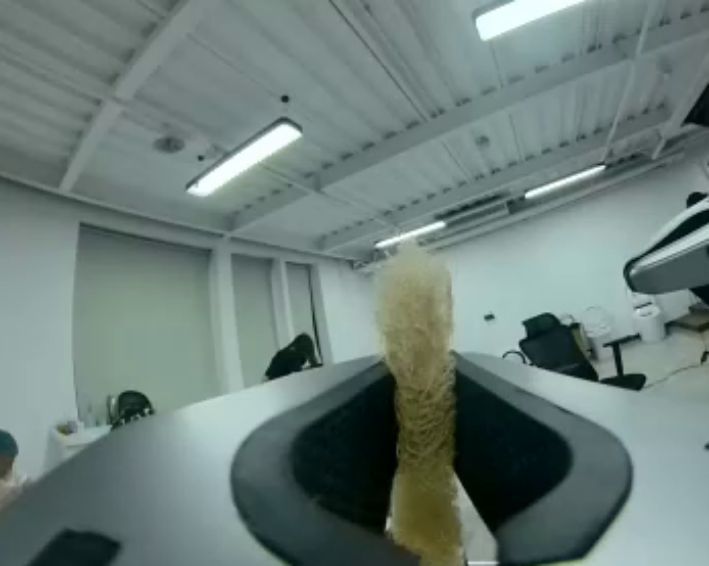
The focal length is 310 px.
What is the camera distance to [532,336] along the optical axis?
232.6 cm

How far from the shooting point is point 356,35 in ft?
4.721

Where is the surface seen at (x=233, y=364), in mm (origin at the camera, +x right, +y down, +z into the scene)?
(-1412, 985, 3713)

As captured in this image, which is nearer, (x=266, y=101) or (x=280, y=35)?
(x=280, y=35)

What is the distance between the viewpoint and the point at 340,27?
53.95 inches

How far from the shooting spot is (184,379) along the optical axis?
3.335 meters

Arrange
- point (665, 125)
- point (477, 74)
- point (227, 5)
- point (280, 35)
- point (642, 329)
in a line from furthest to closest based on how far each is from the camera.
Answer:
point (642, 329)
point (665, 125)
point (477, 74)
point (280, 35)
point (227, 5)

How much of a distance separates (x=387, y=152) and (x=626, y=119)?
120.99 inches

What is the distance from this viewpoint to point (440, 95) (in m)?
2.030

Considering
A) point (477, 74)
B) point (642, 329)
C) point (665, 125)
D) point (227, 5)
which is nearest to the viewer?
point (227, 5)

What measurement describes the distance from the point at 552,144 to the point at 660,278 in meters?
3.899

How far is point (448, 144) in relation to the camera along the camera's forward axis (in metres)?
2.782

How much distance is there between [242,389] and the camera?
3716 mm

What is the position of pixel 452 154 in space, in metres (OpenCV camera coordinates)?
(1.043, -1.372, 2.990)

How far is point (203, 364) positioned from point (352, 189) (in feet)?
8.720

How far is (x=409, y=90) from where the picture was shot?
196.2 centimetres

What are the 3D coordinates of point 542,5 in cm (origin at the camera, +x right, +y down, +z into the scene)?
(89.8, -134.8, 92.2)

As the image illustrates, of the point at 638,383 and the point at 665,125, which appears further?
the point at 665,125

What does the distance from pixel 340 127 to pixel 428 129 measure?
2.489 feet

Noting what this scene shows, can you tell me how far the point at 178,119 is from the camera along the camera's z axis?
1.962m

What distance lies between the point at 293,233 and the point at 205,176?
250.3 cm

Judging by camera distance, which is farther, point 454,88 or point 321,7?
point 454,88

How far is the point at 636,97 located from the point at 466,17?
2508 millimetres
